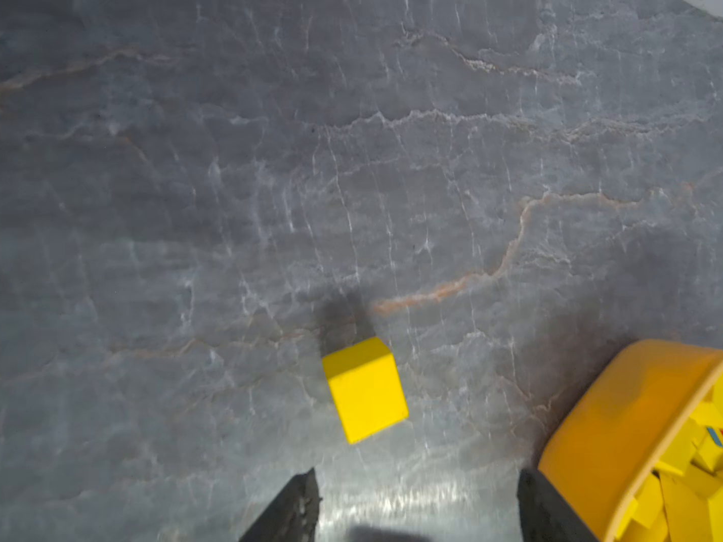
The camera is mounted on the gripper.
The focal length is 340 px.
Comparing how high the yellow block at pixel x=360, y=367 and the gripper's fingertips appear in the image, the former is higher.
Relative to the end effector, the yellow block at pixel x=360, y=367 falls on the left.
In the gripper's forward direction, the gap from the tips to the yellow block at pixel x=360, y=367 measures 0.054 meters.
